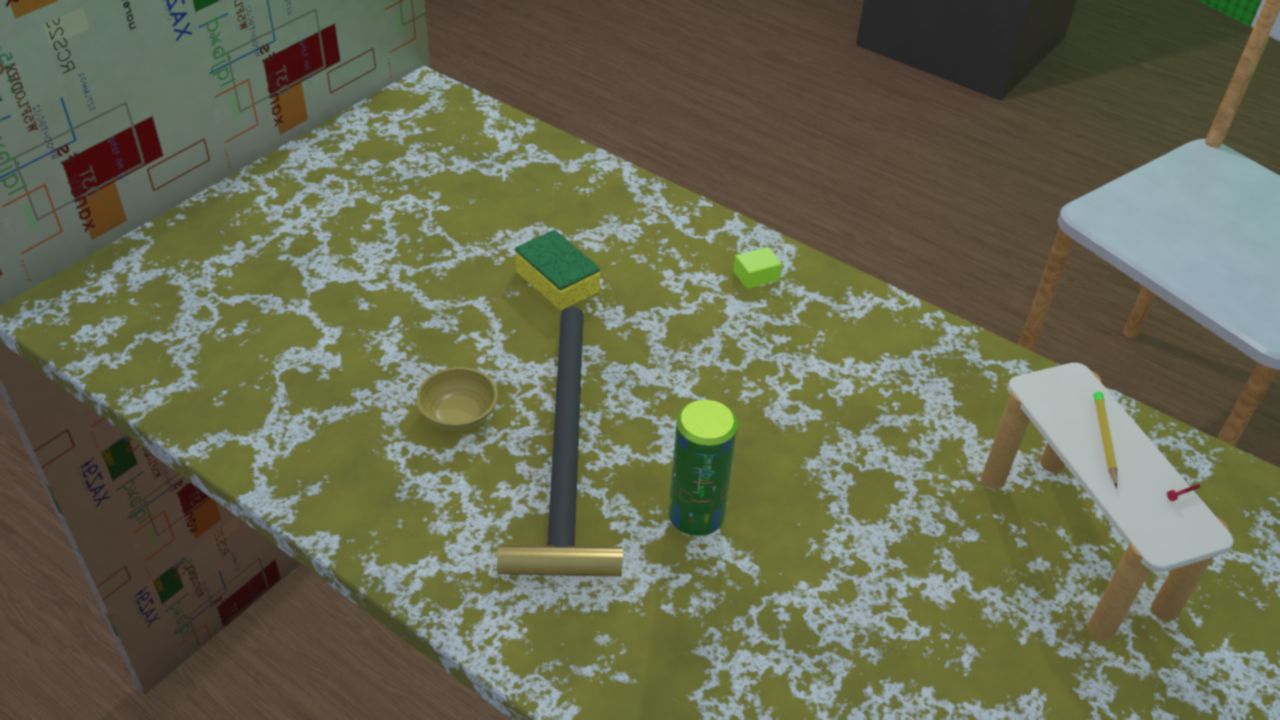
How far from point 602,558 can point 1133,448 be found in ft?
1.555

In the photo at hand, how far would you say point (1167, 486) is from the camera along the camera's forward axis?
1.038 metres

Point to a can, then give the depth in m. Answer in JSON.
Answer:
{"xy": [701, 467], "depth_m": 1.059}

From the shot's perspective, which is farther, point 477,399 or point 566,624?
point 477,399

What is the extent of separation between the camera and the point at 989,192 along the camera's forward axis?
282.2cm

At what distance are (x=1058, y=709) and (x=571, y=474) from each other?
469 millimetres

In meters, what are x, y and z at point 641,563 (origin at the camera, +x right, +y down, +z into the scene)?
(0.001, 0.184, 1.107)

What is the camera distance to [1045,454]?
3.939 feet

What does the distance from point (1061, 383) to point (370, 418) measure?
66.4cm

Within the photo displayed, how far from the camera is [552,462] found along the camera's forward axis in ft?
3.831

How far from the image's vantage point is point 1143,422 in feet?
4.133

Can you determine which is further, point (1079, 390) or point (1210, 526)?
point (1079, 390)

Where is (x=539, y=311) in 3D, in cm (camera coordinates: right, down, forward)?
(-11.0, -5.3, 134.5)

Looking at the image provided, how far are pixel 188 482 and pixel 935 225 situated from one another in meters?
1.711

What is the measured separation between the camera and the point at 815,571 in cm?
110.8

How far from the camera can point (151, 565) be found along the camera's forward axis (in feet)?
5.593

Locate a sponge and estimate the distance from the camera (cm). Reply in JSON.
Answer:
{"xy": [557, 269], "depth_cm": 134.2}

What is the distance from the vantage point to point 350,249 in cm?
140.8

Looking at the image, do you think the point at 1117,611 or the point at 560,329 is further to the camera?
the point at 560,329
